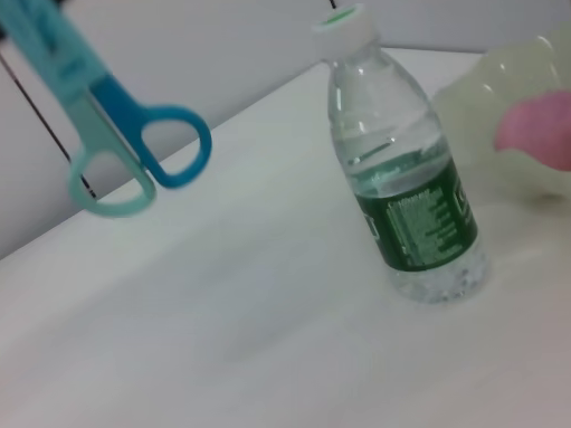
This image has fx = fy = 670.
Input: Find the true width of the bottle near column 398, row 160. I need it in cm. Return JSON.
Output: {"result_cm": 5.8}
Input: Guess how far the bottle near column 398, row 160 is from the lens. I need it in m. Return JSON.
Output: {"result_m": 0.363}
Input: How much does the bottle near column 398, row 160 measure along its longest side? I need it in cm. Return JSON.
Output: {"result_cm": 18.1}
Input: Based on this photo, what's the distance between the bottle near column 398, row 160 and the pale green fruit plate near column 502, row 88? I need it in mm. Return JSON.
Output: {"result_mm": 224}
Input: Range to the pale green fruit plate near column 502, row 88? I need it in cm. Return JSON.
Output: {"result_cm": 54.2}
